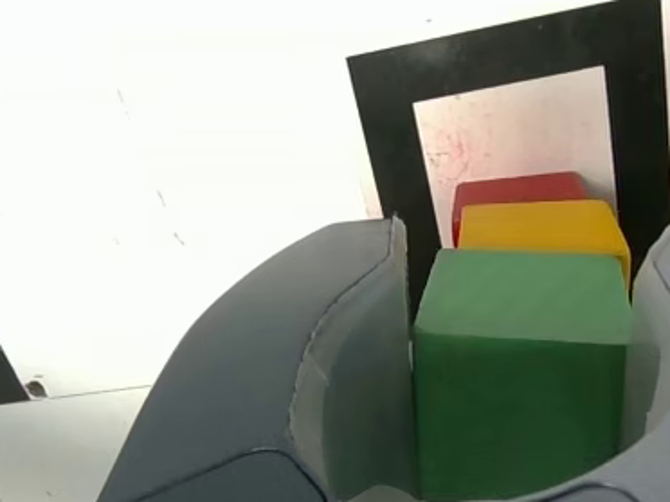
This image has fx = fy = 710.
> distance from camera to the green cube near (521, 364)?
A) 22 cm B) 8 cm C) 15 cm D) 11 cm
D
> Would pixel (589, 186) be more than 49 cm from the camera in this shot?
A) No B) Yes
A
> For this image, determine the depth of pixel (134, 137).
A) 13 cm B) 25 cm
B
